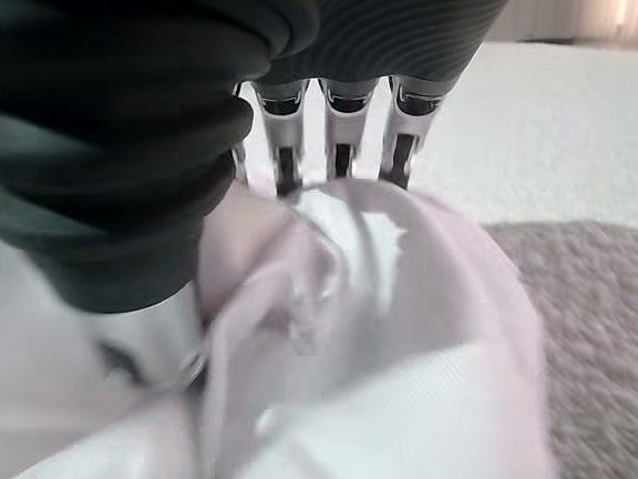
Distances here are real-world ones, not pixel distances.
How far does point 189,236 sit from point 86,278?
2.0cm

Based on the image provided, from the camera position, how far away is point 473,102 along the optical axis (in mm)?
348

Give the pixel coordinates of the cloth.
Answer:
[389,332]

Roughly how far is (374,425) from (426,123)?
101mm

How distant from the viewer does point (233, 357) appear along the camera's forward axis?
0.102 metres

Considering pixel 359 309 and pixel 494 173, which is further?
pixel 494 173

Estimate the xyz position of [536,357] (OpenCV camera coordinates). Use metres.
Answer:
(0.072, 0.040, 0.119)

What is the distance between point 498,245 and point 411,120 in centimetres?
9.6

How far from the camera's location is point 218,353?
10.0 centimetres

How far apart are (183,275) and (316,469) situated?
6.3 cm

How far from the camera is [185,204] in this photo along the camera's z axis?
2.46 inches

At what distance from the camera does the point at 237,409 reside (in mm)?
100

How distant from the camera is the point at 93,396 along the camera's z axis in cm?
11.8

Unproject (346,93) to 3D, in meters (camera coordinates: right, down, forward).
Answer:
(0.008, -0.046, 0.112)

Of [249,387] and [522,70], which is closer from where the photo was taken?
[249,387]

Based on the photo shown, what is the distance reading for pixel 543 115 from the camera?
0.300 metres

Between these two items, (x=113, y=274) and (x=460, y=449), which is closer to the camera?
(x=113, y=274)

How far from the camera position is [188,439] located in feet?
0.312
